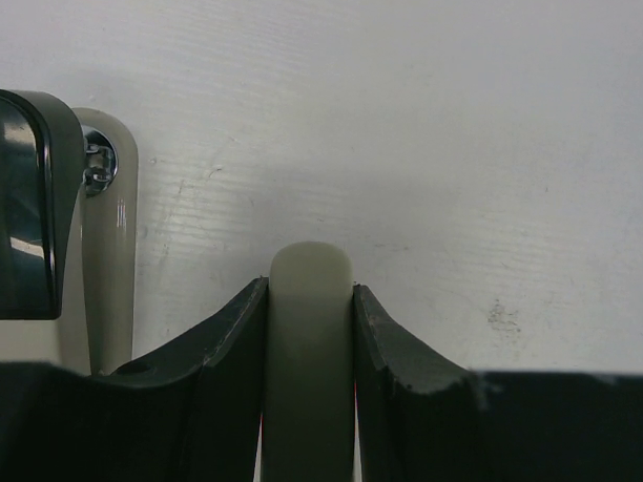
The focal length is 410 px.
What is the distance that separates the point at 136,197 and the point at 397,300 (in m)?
0.121

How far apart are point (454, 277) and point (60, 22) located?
196 mm

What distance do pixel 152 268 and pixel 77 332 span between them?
0.143 feet

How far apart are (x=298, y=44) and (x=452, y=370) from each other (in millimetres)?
151

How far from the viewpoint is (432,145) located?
186 mm

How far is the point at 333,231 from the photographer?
18.2 cm

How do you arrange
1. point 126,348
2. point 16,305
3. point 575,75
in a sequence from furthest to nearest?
point 575,75
point 126,348
point 16,305

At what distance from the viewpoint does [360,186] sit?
18.3cm

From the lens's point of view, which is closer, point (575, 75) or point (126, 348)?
point (126, 348)

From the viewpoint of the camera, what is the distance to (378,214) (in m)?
0.184

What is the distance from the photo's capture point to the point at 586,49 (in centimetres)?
19.5

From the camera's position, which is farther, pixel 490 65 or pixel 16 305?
pixel 490 65

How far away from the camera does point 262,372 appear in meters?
0.128

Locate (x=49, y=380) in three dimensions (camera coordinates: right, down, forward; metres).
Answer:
(-0.025, 0.013, 0.037)

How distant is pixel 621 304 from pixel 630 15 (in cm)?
14.1

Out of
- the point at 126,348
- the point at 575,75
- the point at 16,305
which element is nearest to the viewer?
the point at 16,305

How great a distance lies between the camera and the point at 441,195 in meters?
0.188

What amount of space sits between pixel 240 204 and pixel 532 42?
0.154m

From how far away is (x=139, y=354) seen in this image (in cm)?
17.2

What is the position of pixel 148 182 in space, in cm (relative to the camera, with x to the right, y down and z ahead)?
(-7.1, -2.4, 17.0)

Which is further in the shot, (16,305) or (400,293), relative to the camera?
(400,293)

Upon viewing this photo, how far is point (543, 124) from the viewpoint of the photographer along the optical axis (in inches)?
7.62

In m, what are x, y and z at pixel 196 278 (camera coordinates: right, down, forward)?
(-0.053, 0.016, 0.175)
